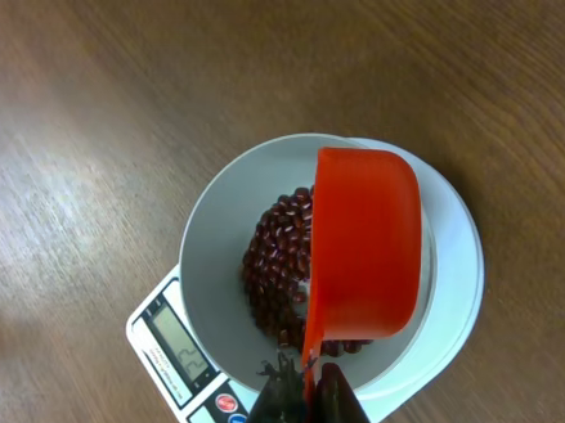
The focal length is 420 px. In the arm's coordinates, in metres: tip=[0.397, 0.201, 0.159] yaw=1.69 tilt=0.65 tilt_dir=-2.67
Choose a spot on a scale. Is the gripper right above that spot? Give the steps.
Scale: at (210, 403)
Where the gripper would land: (373, 343)
Offset right in the image: about -0.108 m
Offset up in the image: about -0.043 m
Image right, in the arm's axes = (cos(yaw), sin(yaw)) = (cos(1.69), sin(1.69)) = (-0.119, 0.993)
Image up, in the arm's axes = (-sin(yaw), cos(yaw)) = (-0.993, -0.119)
Move = offset right * image right + offset up * image up = -0.108 * (-0.119, 0.993) + (-0.043) * (-0.993, -0.119) = (0.056, -0.102) m
New position = tip + move = (0.397, 0.201) + (0.056, -0.102) = (0.453, 0.099) m
Distance to move = sqrt(0.056^2 + (-0.102)^2) = 0.116 m
Lined up (within 0.02 m)? 0.116 >= 0.02, so no
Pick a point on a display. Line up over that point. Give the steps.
Display: at (176, 336)
Where the gripper would land: (373, 343)
Offset right in the image: about -0.133 m
Offset up in the image: about -0.003 m
Image right, in the arm's axes = (cos(yaw), sin(yaw)) = (cos(1.69), sin(1.69)) = (-0.119, 0.993)
Image up, in the arm's axes = (-sin(yaw), cos(yaw)) = (-0.993, -0.119)
Move = offset right * image right + offset up * image up = -0.133 * (-0.119, 0.993) + (-0.003) * (-0.993, -0.119) = (0.019, -0.132) m
New position = tip + move = (0.397, 0.201) + (0.019, -0.132) = (0.416, 0.069) m
Distance to move = sqrt(0.019^2 + (-0.132)^2) = 0.133 m
Lined up already (within 0.02 m)? 0.133 >= 0.02, so no
